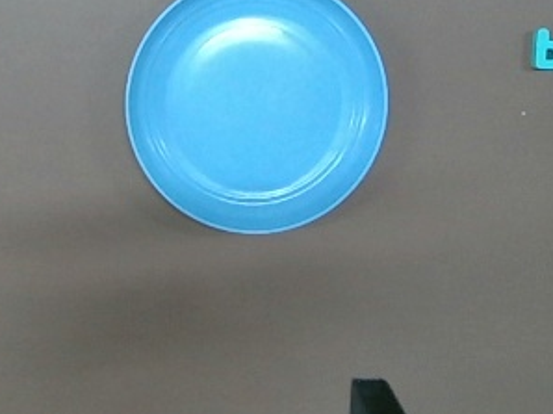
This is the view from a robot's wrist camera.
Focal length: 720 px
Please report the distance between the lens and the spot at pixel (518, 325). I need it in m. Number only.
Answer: 0.633
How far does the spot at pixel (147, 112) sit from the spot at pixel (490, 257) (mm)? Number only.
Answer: 302
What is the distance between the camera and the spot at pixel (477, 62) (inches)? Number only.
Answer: 22.7
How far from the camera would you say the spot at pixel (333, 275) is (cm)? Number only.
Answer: 60.2
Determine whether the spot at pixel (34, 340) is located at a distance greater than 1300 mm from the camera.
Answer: no
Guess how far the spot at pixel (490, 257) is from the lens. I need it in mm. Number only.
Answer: 616
